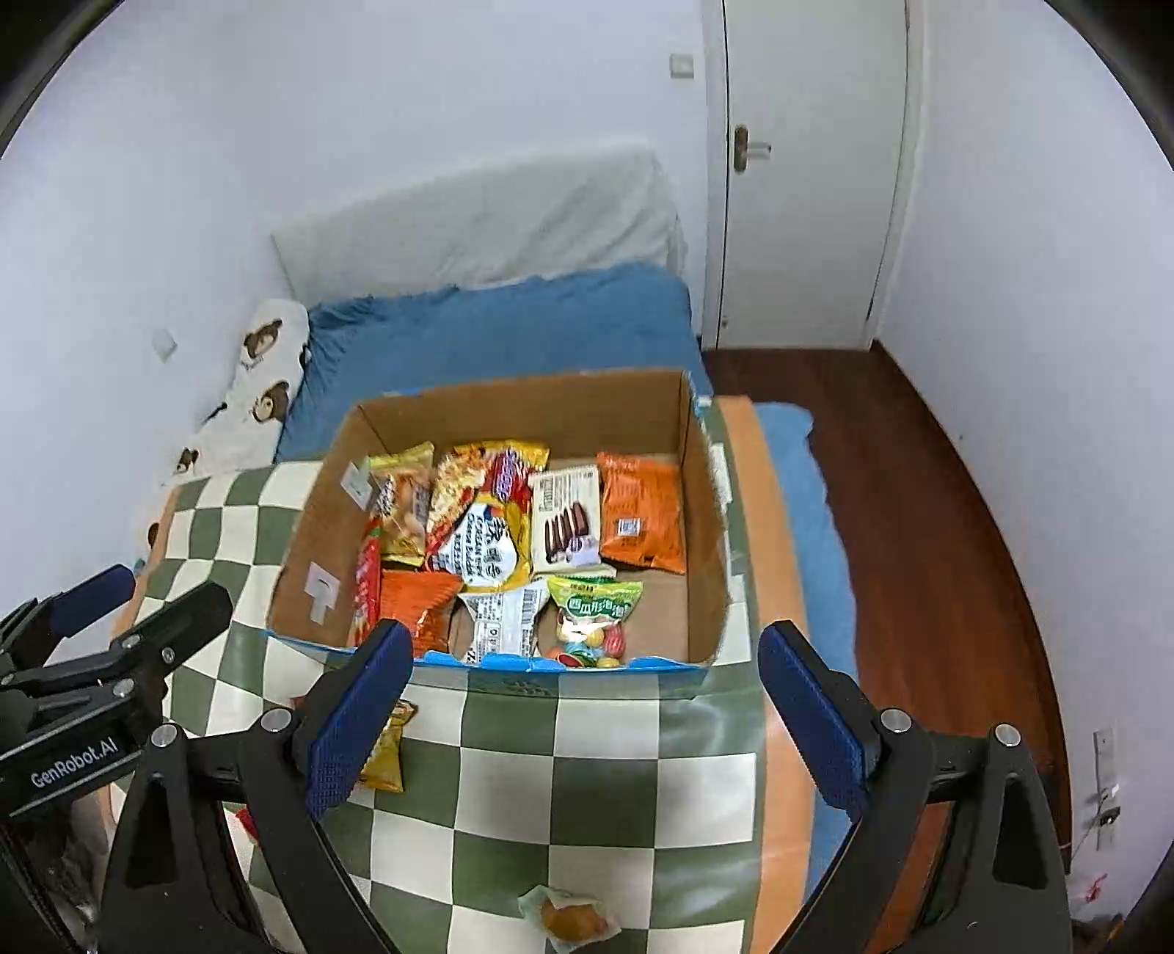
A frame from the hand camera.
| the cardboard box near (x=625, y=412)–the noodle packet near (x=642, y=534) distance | 116 millimetres |
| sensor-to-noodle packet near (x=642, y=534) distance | 367 millimetres |
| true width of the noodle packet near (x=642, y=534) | 68 millimetres |
